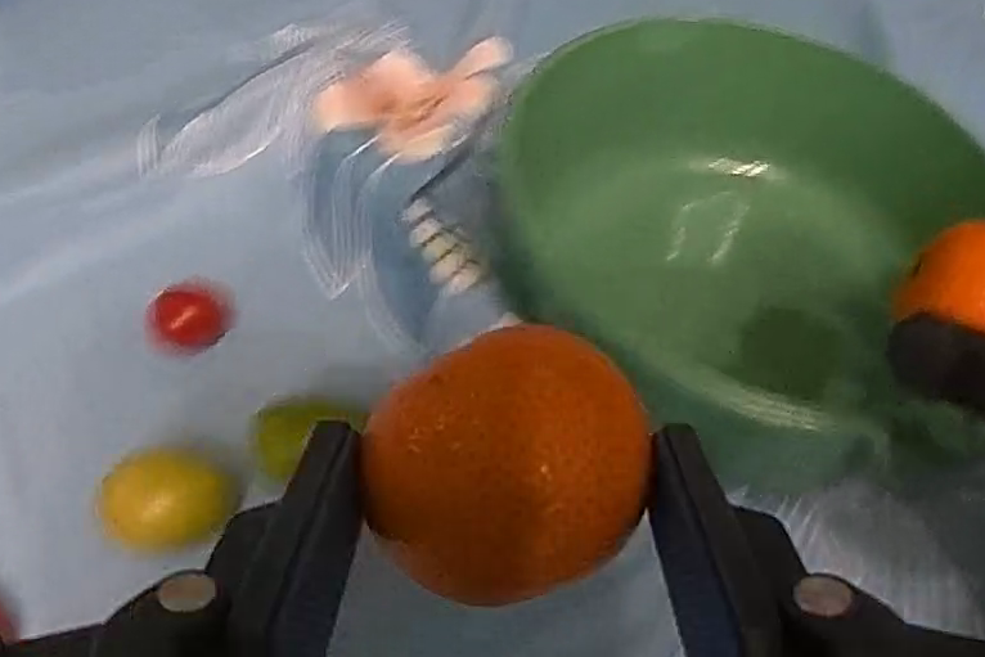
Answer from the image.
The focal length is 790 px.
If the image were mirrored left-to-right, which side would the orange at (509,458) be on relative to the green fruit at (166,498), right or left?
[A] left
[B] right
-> [A]
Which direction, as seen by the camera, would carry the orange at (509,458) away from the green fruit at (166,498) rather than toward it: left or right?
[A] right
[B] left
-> [A]
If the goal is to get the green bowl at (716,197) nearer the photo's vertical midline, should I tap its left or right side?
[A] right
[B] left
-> [A]
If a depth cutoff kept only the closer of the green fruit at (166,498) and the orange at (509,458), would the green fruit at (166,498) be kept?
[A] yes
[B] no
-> [B]
